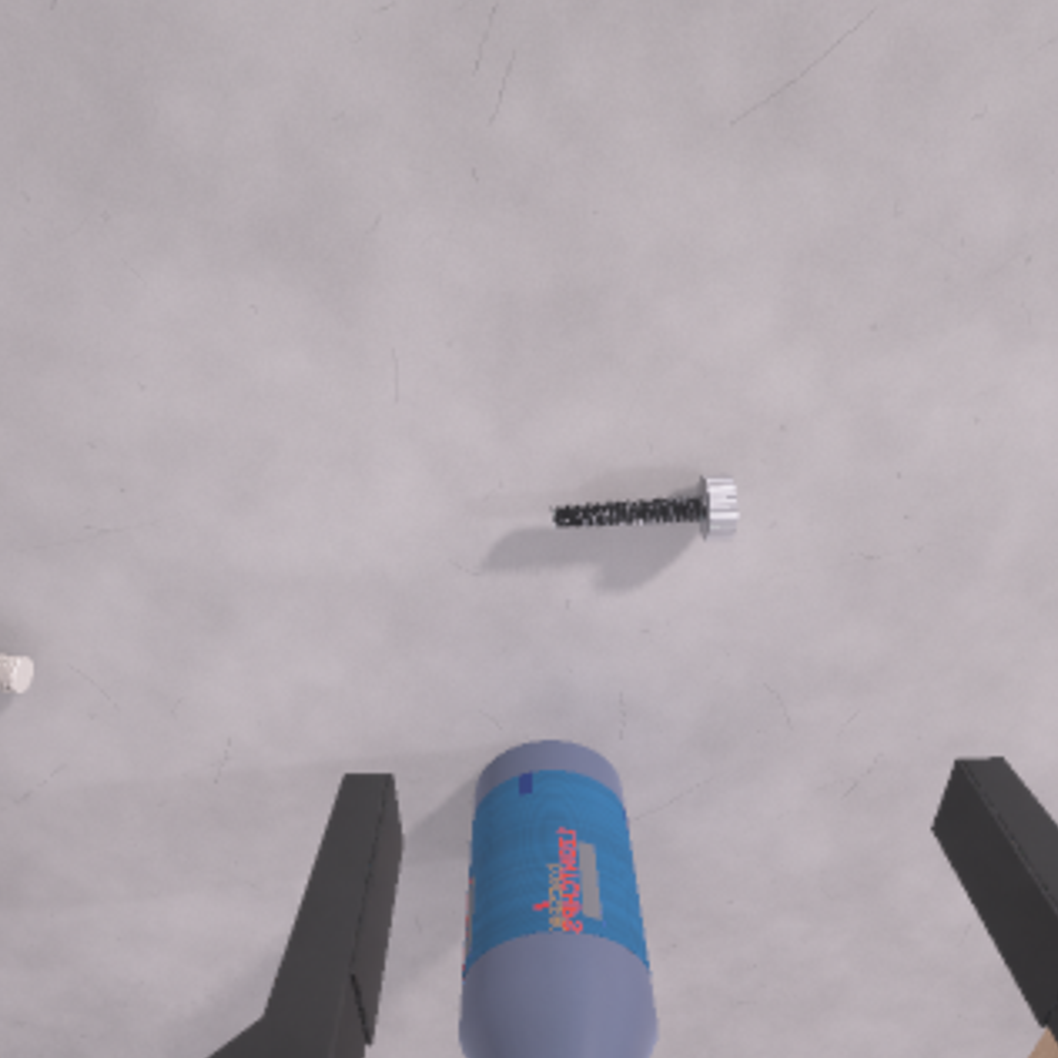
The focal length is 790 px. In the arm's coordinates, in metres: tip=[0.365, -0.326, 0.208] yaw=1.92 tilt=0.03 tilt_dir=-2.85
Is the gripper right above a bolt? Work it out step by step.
Bolt: pixel (708, 510)
Going straight down, the gripper lands at: (595, 455)
Gap right in the image ≈ 0.031 m
Gap up in the image ≈ -0.011 m
Image right, in the arm's axes = (cos(yaw), sin(yaw)) = (cos(1.92), sin(1.92)) = (-0.342, 0.940)
Image up, in the arm's axes = (-sin(yaw), cos(yaw)) = (-0.940, -0.342)
Move = gap right · image right + gap up · image up = 0.031 · (-0.342, 0.940) + (-0.011) · (-0.940, -0.342) = (0.000, 0.033) m
Goal = tip + move = (0.365, -0.326) + (0.000, 0.033) = (0.365, -0.293) m
Length of the move = √(0.000² + 0.033²) = 0.033 m
Lined up (within 0.02 m)? 0.033 ≥ 0.02, so no
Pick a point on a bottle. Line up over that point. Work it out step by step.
Bottle: pixel (557, 972)
Going straight down, the gripper lands at: (595, 455)
Gap right in the image ≈ -0.015 m
Gap up in the image ≈ -0.109 m
Image right, in the arm's axes = (cos(yaw), sin(yaw)) = (cos(1.92), sin(1.92)) = (-0.342, 0.940)
Image up, in the arm's axes = (-sin(yaw), cos(yaw)) = (-0.940, -0.342)
Move = gap right · image right + gap up · image up = -0.015 · (-0.342, 0.940) + (-0.109) · (-0.940, -0.342) = (0.108, 0.023) m
Goal = tip + move = (0.365, -0.326) + (0.108, 0.023) = (0.473, -0.303) m
Length of the move = √(0.108² + 0.023²) = 0.110 m
Already lined up (within 0.02 m)? 0.110 ≥ 0.02, so no
